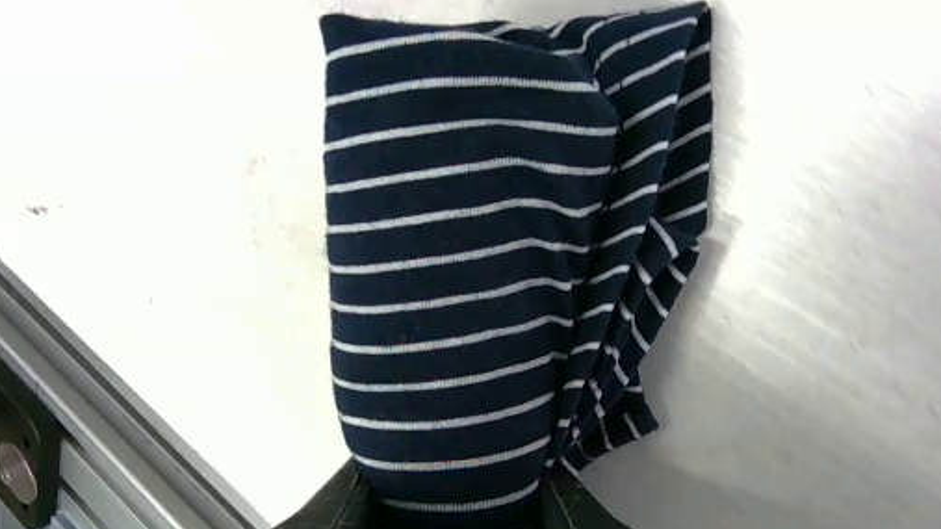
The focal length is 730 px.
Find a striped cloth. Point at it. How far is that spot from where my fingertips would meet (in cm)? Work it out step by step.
Where the fingertips would meet: pixel (445, 461), depth ≈ 14.9 cm
Striped cloth: pixel (515, 171), depth ≈ 11.4 cm
Forward = object depth − fingertip depth = 11.4 − 14.9 = -3.5 cm
Right of the fingertips ≈ 1.2 cm
Down from the fingertips ≈ -5.0 cm
Distance = √(forward² + right² + down²) = √((-3.5)² + 1.2² + (-5.0)²) = 6.2 cm
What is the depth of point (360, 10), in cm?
16.8
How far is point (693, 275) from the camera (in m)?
0.139
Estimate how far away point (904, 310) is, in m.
0.120
